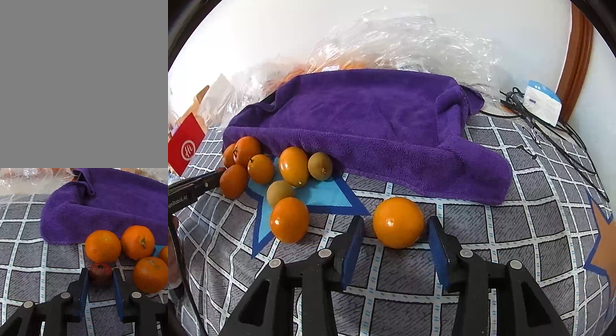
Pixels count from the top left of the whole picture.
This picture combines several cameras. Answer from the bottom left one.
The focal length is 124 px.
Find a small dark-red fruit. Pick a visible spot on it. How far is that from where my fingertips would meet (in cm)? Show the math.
Where the fingertips would meet: at (100, 272), depth ≈ 13.1 cm
Small dark-red fruit: at (101, 274), depth ≈ 11.3 cm
Ahead = object depth - fingertip depth = 11.3 - 13.1 = -1.8 cm
Right of the fingertips ≈ 0.1 cm
Down from the fingertips ≈ -0.3 cm
Total distance = sqrt(ahead^2 + right^2 + down^2) = sqrt((-1.8)^2 + 0.1^2 + (-0.3)^2) = 1.8 cm
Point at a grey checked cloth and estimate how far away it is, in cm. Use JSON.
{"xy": [2, 257], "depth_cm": 11.4}
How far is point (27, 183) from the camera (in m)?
0.196
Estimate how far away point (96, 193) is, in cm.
22.9
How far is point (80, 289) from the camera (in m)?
0.085
